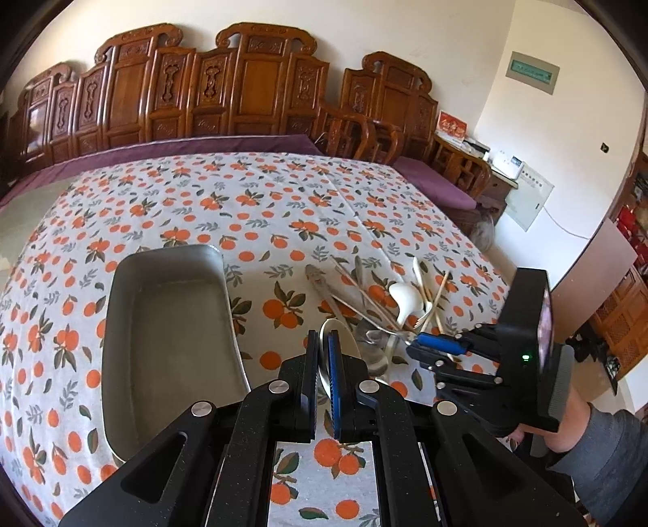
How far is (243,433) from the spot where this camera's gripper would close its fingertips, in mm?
77

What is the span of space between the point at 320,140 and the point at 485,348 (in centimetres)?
116.2

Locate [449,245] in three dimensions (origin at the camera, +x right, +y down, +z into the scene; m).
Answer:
(0.270, -0.065, 0.486)

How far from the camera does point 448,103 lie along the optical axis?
133.7cm

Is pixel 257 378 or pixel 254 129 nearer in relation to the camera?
pixel 257 378

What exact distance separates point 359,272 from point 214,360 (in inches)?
8.93

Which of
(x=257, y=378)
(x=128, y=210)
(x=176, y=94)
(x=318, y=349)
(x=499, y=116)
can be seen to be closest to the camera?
(x=318, y=349)

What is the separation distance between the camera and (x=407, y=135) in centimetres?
135.9

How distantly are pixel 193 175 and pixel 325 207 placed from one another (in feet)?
0.986

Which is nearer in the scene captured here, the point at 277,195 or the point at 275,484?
the point at 275,484

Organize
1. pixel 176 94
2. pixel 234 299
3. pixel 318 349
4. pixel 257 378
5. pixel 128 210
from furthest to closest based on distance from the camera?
pixel 176 94, pixel 128 210, pixel 234 299, pixel 257 378, pixel 318 349

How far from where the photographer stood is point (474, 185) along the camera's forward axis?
3.895 feet

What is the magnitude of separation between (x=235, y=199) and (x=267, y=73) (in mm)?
1013

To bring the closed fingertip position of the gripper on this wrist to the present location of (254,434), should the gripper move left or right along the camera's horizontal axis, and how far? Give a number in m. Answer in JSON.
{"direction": "left", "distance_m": 0.019}

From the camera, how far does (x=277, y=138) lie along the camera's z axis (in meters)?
1.075

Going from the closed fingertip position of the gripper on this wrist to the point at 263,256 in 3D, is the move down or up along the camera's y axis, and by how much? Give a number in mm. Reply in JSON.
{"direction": "up", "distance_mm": 62}

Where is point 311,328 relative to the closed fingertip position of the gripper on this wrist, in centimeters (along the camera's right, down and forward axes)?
(-1.3, 2.3, 14.1)

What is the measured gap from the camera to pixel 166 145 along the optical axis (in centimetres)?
84.2

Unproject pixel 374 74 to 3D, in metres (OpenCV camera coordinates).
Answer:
(0.290, -1.159, 1.066)

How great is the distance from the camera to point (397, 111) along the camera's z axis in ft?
4.079

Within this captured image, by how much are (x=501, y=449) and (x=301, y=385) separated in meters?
0.072

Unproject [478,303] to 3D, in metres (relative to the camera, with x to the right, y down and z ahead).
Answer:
(0.272, 0.048, 0.375)

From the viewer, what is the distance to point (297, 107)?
1077 millimetres

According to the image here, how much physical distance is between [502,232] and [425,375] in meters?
1.846

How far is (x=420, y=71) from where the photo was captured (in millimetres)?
1100

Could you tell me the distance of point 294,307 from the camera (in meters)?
0.285

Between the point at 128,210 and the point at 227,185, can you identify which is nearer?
the point at 128,210
